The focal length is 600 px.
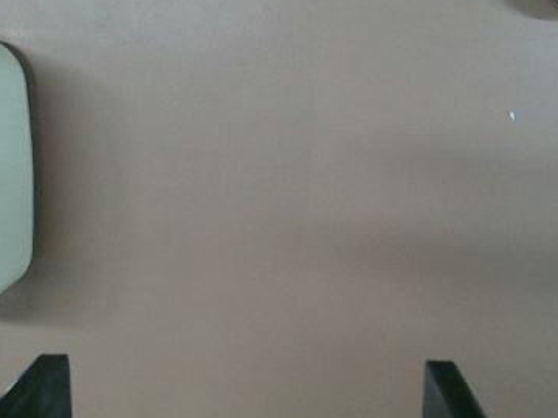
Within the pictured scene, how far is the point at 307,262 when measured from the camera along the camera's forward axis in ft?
2.03

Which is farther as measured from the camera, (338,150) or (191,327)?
(191,327)

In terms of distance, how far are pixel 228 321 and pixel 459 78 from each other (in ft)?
1.11

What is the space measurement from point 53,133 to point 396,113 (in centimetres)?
33.8

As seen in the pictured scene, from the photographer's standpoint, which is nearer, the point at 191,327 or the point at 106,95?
the point at 106,95

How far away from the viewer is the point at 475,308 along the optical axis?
623 millimetres

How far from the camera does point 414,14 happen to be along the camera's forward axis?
55.1 centimetres

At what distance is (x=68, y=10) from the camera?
561mm

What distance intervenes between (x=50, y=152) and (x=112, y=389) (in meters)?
0.26

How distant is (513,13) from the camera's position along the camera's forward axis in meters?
0.55

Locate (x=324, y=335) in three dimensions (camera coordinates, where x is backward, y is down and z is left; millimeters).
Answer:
(-637, 131, -48)

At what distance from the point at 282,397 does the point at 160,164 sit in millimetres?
280

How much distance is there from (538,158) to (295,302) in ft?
0.93

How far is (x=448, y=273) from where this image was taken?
0.61 m

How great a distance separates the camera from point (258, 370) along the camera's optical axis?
65.0 centimetres

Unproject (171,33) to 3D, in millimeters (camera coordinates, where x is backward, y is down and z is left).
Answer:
(-564, -168, 103)

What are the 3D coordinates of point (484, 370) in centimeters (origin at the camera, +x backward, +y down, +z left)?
(-64.0, 16.9, -21.6)

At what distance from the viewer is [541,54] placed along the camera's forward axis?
55.6 centimetres

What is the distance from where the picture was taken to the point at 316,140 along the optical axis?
1.920 ft

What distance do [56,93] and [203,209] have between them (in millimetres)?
184

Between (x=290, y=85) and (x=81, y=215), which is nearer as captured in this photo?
(x=290, y=85)
